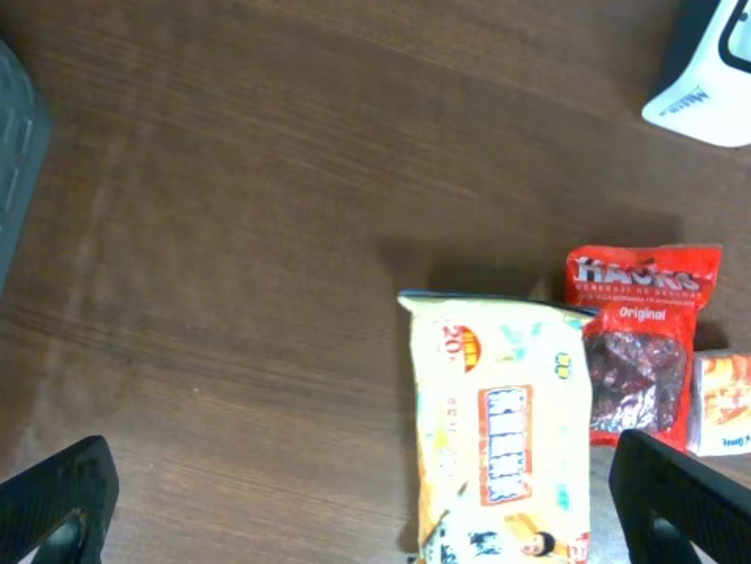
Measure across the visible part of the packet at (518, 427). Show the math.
True size: about 12.0 cm
Edges: (418, 427), (587, 427)
Size in the image = 587 - 418 = 169 px
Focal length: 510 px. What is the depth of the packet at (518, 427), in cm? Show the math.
Depth = focal length * true size / size in the image = 510 * 12.0 / 169 = 36.2 cm
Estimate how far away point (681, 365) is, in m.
0.362
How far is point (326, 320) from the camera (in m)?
0.374
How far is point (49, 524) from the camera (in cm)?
7.6
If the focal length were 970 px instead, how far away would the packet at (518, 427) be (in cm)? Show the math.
Depth = focal length * true size / size in the image = 970 * 12.0 / 169 = 68.9 cm
